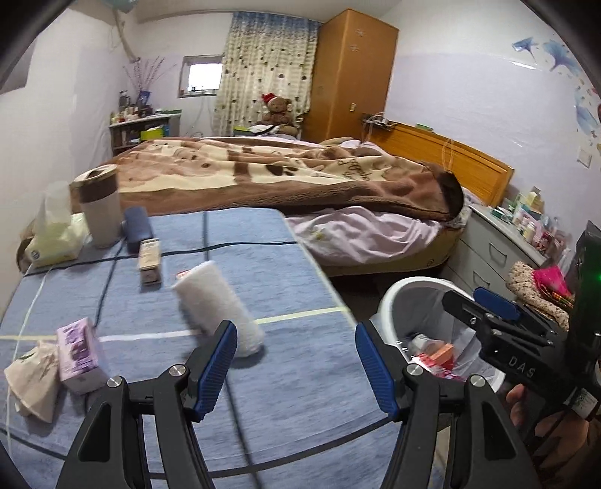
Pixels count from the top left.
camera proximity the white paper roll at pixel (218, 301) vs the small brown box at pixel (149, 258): The white paper roll
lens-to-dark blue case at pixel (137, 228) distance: 329 millimeters
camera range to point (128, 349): 188 millimeters
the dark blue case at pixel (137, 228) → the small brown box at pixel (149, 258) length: 116 millimeters
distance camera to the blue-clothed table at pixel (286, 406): 182 millimeters
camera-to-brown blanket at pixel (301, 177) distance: 871 millimeters
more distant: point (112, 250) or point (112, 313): Point (112, 250)
